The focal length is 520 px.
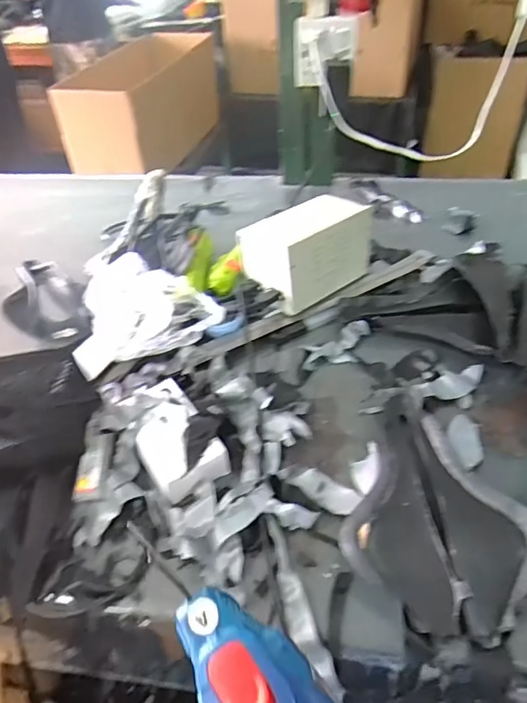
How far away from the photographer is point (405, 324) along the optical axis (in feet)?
2.116

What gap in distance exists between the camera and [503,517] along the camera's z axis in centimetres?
43.1

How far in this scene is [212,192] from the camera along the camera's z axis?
984 mm

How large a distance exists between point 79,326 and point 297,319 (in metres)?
0.283

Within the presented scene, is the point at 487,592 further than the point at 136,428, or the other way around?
the point at 136,428

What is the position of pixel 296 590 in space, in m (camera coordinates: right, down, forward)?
(0.026, 0.189, 0.407)

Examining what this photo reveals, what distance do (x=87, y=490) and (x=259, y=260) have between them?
34.2 cm

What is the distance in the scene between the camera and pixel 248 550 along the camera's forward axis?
433 millimetres

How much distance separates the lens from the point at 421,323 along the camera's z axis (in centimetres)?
63.7

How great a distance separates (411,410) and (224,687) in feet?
1.350

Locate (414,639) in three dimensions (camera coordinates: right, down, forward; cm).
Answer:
(11.0, 20.9, 37.5)

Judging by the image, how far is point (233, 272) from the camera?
66.9 centimetres

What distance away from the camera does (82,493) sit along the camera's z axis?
47.9 cm

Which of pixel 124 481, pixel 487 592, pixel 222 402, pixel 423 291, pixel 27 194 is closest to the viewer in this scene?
pixel 487 592

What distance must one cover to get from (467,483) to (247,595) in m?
0.215

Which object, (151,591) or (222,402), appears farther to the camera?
(222,402)

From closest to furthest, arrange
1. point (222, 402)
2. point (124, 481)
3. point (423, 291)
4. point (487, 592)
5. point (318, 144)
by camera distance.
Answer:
point (487, 592)
point (124, 481)
point (222, 402)
point (423, 291)
point (318, 144)

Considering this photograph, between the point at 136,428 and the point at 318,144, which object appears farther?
the point at 318,144

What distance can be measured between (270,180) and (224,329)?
0.493 meters

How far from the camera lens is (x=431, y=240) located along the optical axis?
834 millimetres

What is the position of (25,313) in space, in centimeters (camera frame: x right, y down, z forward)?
(-30.1, -4.8, 65.0)

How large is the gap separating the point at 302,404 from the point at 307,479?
0.094 m

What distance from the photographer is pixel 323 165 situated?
37.61 inches
